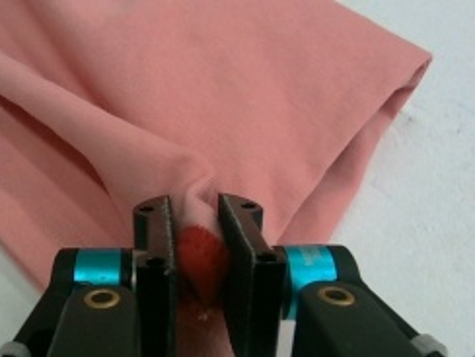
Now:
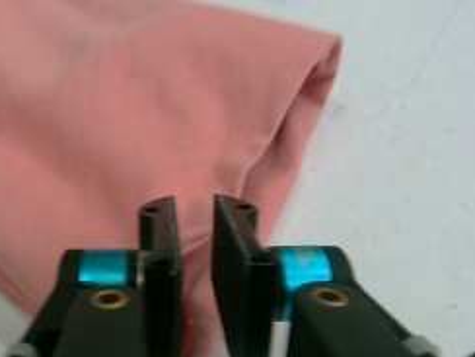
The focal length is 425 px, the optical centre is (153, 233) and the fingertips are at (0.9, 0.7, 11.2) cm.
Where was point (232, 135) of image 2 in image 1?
[294, 139]
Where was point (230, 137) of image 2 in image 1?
[291, 141]
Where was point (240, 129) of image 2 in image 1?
[303, 135]
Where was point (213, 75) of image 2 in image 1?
[284, 63]
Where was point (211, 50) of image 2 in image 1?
[286, 40]
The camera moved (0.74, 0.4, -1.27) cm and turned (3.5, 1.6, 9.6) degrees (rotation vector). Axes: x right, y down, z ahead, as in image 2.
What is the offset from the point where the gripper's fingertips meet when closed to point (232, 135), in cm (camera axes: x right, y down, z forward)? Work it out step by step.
Same point in image 1: (294, 139)
Lens distortion: small
With the camera's turn undone = (294, 139) rotated by (-3.5, -1.6, -9.6) degrees = (264, 146)
Disparity in x = 264 - 232 = 32 px
Pixels from centre = 264 - 153 = 111 px
Depth = (focal length · move right - pixels from centre · move ahead) / disparity = (425 · 0.74 - 111 · (-1.27)) / 32 = (314.5 - (-140.97)) / 32 = 455.47 / 32 = 14.2 cm
Right of the camera = (x - centre x) · depth / focal length = (232 - 153) · 14.2 / 425 = 2.6 cm
Down from the camera = (y - centre y) · depth / focal length = (135 - 233) · 14.2 / 425 = -3.3 cm
Offset = (right, down, depth) - fingertips = (2.6, -3.3, 14.2) - (0.9, 0.7, 11.2) = (1.7, -4.0, 3.0) cm
Between the fingers? no
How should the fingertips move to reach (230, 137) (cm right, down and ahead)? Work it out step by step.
Same point in image 1: (291, 141)
Lens distortion: small
With the camera's turn undone = (291, 141) rotated by (-3.5, -1.6, -9.6) degrees = (262, 148)
Disparity in x = 262 - 230 = 32 px
Pixels from centre = 262 - 153 = 109 px
Depth = (focal length · move right - pixels from centre · move ahead) / disparity = (425 · 0.74 - 109 · (-1.27)) / 32 = (314.5 - (-138.43)) / 32 = 452.93 / 32 = 14.2 cm
Right of the camera = (x - centre x) · depth / focal length = (230 - 153) · 14.2 / 425 = 2.6 cm
Down from the camera = (y - centre y) · depth / focal length = (137 - 233) · 14.2 / 425 = -3.2 cm
Offset = (right, down, depth) - fingertips = (2.6, -3.2, 14.2) - (0.9, 0.7, 11.2) = (1.7, -3.9, 3.0) cm
Between the fingers? no
